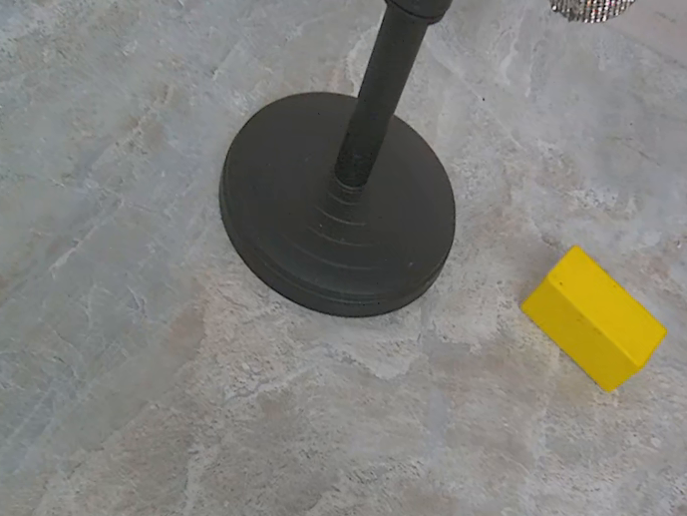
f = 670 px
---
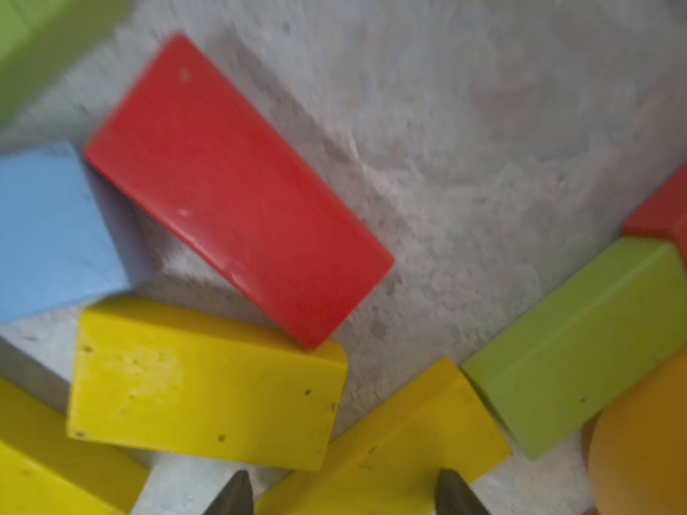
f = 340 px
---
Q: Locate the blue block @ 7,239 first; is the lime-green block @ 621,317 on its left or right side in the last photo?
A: Right
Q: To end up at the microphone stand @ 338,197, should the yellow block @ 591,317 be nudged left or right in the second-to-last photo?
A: Left
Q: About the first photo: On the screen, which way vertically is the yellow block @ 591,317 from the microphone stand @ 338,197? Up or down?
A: Down
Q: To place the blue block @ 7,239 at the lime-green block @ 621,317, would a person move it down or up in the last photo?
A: Down
